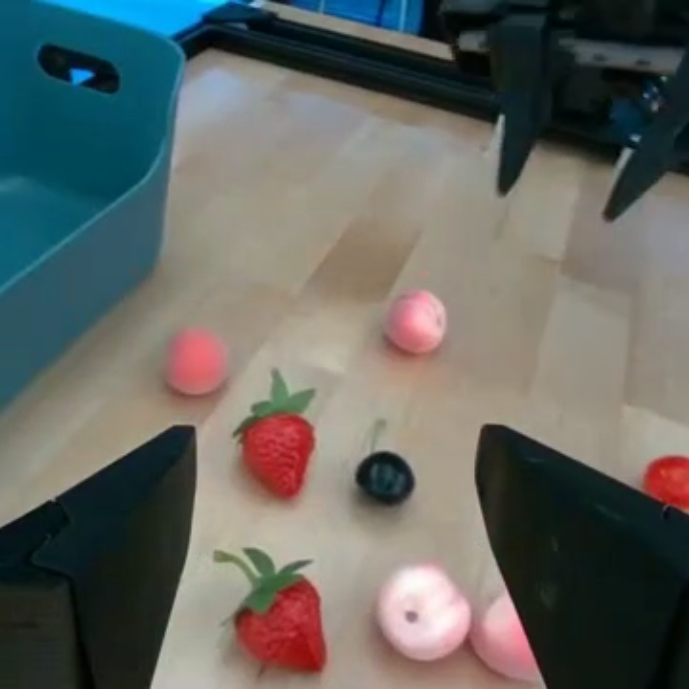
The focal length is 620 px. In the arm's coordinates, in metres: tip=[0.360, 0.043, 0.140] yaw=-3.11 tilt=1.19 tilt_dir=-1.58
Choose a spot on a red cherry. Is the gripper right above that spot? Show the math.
Red cherry: pixel (678, 481)
Where the gripper would land: below the image
Offset right in the image ≈ 0.180 m
Offset up in the image ≈ 0.096 m
Image right, in the arm's axes = (cos(yaw), sin(yaw)) = (cos(-3.11), sin(-3.11)) = (-1.000, -0.032)
Image up, in the arm's axes = (-sin(yaw), cos(yaw)) = (0.032, -1.000)
Move = offset right * image right + offset up * image up = 0.180 * (-1.000, -0.032) + 0.096 * (0.032, -1.000) = (-0.177, -0.102) m
Goal = tip + move = (0.360, 0.043) + (-0.177, -0.102) = (0.183, -0.059) m
Length of the move = sqrt((-0.177)^2 + (-0.102)^2) = 0.204 m
Lined up (within 0.02 m)? 0.204 >= 0.02, so no
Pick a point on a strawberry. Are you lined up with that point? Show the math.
Strawberry: pixel (278, 619)
Where the gripper would land: below the image
Offset right in the image ≈ 0.001 m
Offset up in the image ≈ 0.026 m
Image right, in the arm's axes = (cos(yaw), sin(yaw)) = (cos(-3.11), sin(-3.11)) = (-1.000, -0.032)
Image up, in the arm's axes = (-sin(yaw), cos(yaw)) = (0.032, -1.000)
Move = offset right * image right + offset up * image up = 0.001 * (-1.000, -0.032) + 0.026 * (0.032, -1.000) = (0.000, -0.026) m
Goal = tip + move = (0.360, 0.043) + (0.000, -0.026) = (0.360, 0.017) m
Length of the move = sqrt(0.000^2 + (-0.026)^2) = 0.026 m
Lined up (within 0.02 m)? 0.026 >= 0.02, so no
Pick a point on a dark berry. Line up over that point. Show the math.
Dark berry: pixel (383, 471)
Where the gripper would land: below the image
Offset right in the image ≈ 0.046 m
Offset up in the image ≈ 0.094 m
Image right, in the arm's axes = (cos(yaw), sin(yaw)) = (cos(-3.11), sin(-3.11)) = (-1.000, -0.032)
Image up, in the arm's axes = (-sin(yaw), cos(yaw)) = (0.032, -1.000)
Move = offset right * image right + offset up * image up = 0.046 * (-1.000, -0.032) + 0.094 * (0.032, -1.000) = (-0.043, -0.095) m
Goal = tip + move = (0.360, 0.043) + (-0.043, -0.095) = (0.317, -0.052) m
Length of the move = sqrt((-0.043)^2 + (-0.095)^2) = 0.104 m
Already lined up (within 0.02 m)? 0.104 >= 0.02, so no
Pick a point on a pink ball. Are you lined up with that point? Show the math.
Pink ball: pixel (418, 309)
Where the gripper would land: below the image
Offset right in the image ≈ 0.074 m
Offset up in the image ≈ 0.191 m
Image right, in the arm's axes = (cos(yaw), sin(yaw)) = (cos(-3.11), sin(-3.11)) = (-1.000, -0.032)
Image up, in the arm's axes = (-sin(yaw), cos(yaw)) = (0.032, -1.000)
Move = offset right * image right + offset up * image up = 0.074 * (-1.000, -0.032) + 0.191 * (0.032, -1.000) = (-0.068, -0.193) m
Goal = tip + move = (0.360, 0.043) + (-0.068, -0.193) = (0.292, -0.150) m
Length of the move = sqrt((-0.068)^2 + (-0.193)^2) = 0.205 m
Lined up (within 0.02 m)? 0.205 >= 0.02, so no
